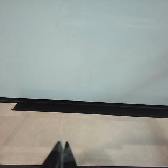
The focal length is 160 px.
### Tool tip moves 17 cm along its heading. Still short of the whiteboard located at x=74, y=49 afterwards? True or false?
True

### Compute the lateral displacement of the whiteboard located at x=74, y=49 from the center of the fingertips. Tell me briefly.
Just about 0.1 cm to the right.

